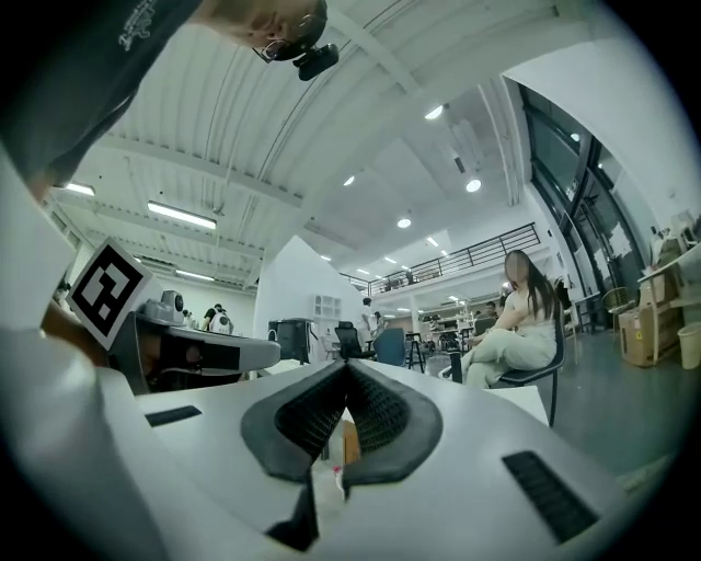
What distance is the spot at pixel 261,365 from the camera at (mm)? 129 millimetres
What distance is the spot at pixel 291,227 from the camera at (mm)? 2475 millimetres
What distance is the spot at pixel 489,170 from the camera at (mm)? 3650 millimetres
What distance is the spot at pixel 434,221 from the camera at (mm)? 6094 millimetres
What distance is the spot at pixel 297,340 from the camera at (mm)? 2647 millimetres
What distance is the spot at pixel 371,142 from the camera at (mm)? 1288 millimetres
